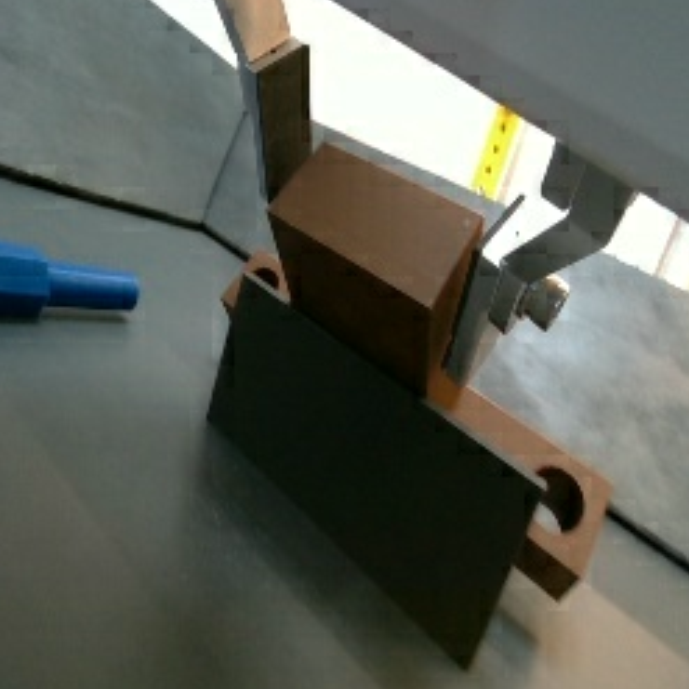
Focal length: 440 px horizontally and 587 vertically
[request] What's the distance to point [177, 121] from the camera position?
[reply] Approximately 0.491 m
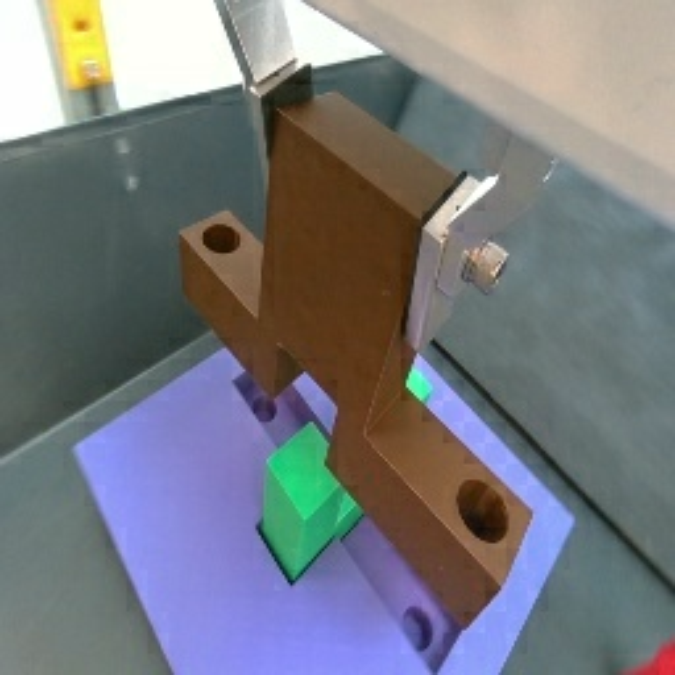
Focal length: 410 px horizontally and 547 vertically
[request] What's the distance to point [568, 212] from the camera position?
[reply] Approximately 0.372 m
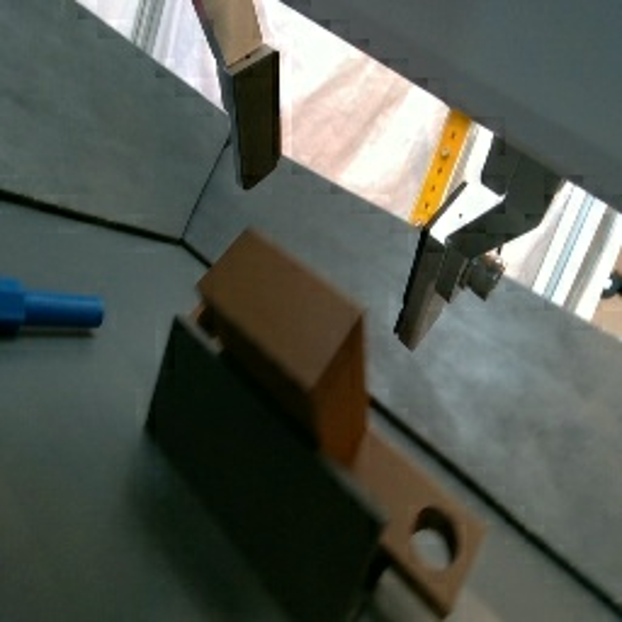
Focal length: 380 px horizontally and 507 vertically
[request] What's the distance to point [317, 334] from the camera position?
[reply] Approximately 0.129 m
